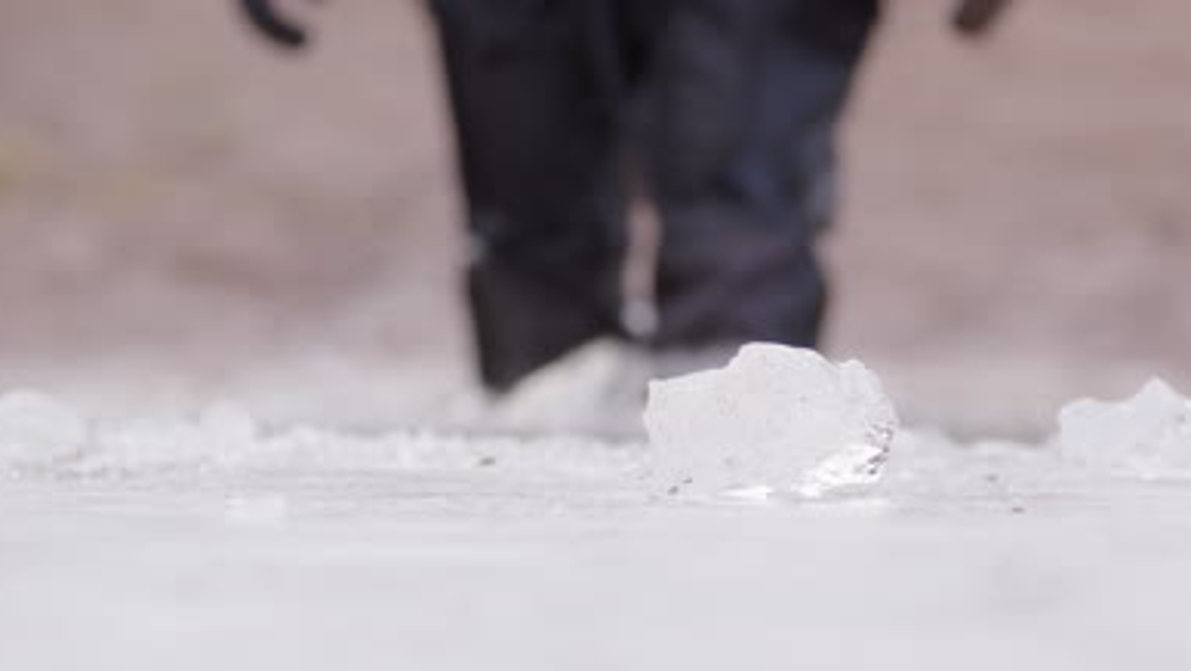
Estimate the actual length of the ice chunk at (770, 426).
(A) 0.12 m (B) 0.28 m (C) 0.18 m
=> (A) 0.12 m
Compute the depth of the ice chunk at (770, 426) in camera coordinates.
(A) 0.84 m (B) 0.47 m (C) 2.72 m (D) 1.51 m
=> (D) 1.51 m
